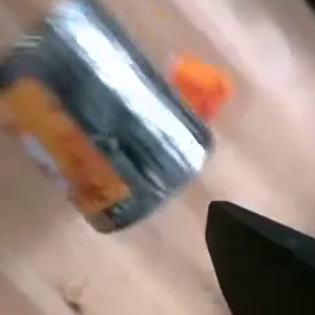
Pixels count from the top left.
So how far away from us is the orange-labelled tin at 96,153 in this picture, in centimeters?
Estimated at 18.8 centimeters.

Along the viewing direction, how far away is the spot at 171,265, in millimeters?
I'd estimate 288 millimeters.

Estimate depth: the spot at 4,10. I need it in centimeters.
24.4 centimeters from the camera.

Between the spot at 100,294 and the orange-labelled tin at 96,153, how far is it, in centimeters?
Estimated: 11.9 centimeters.

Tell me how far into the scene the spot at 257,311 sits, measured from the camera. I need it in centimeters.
It's 9.3 centimeters away.

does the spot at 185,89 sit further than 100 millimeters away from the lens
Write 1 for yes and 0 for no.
1

